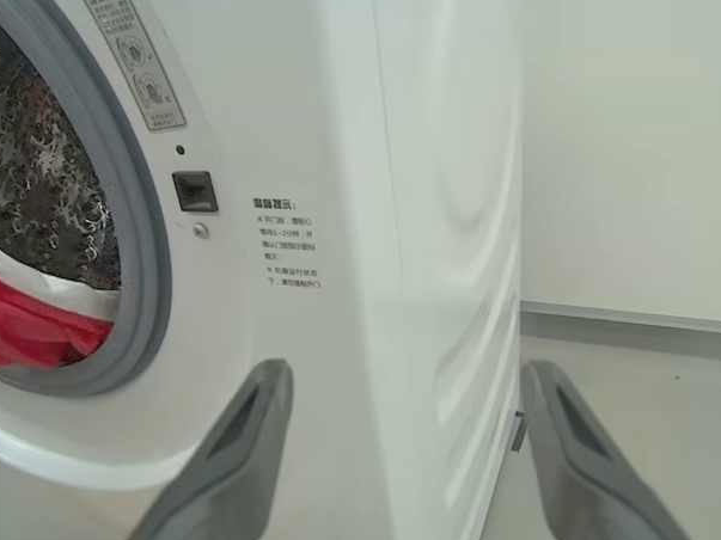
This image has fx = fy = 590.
- Measure the straight-line distance from the spot at (422, 115) to the spot at (324, 413). Measure in centimetres. Digits only.
= 17.9
- Measure the straight-line distance from the spot at (224, 459) to the spot at (462, 28). Measure in centimetres. Digits only.
= 39.5
- Measure the straight-line distance from the spot at (478, 425) to the spot at (47, 224). Measure in centimetres. Digits only.
= 43.7
- Tell me the distance from the viewpoint to the spot at (478, 425). Measure in centimetres. Digits only.
= 57.2
